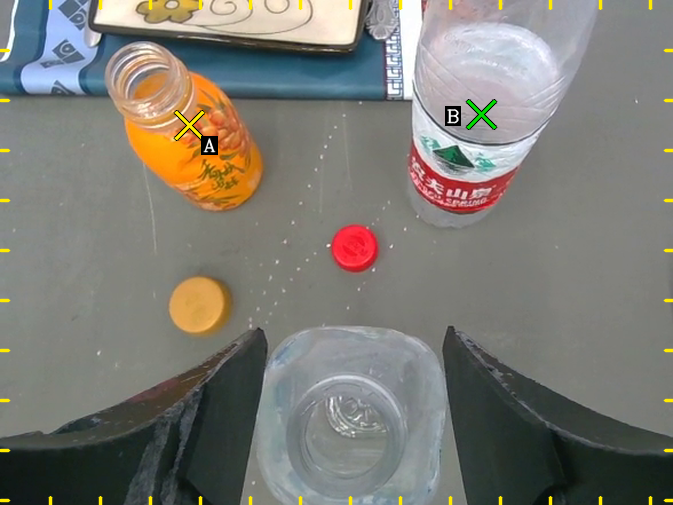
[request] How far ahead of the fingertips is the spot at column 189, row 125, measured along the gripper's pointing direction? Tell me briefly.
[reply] Close to 13.7 centimetres.
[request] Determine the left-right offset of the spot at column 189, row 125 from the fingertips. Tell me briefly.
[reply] Best guess: 9.1 centimetres to the left.
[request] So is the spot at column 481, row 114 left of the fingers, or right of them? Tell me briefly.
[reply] Looks like right.
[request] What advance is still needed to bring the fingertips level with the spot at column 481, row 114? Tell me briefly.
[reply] 8.1 centimetres more.
